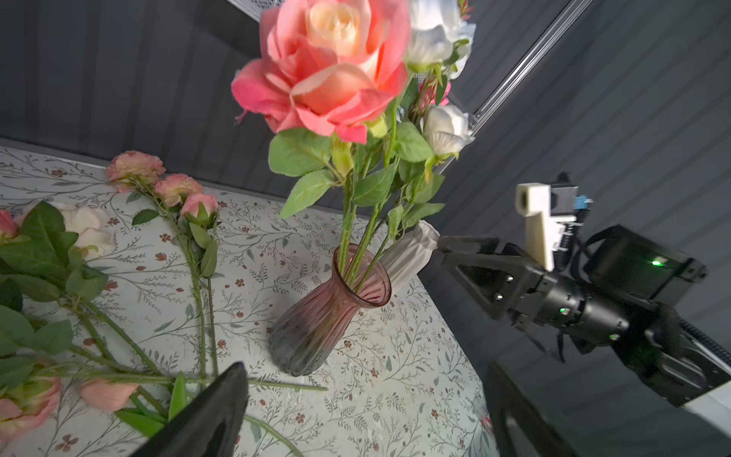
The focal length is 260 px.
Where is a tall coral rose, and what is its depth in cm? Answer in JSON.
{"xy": [326, 78], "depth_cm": 10.7}
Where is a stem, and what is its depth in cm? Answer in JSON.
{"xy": [262, 424], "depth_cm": 35.1}
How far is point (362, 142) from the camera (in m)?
0.132
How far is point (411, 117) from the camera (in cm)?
35.4
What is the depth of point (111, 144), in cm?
47.9
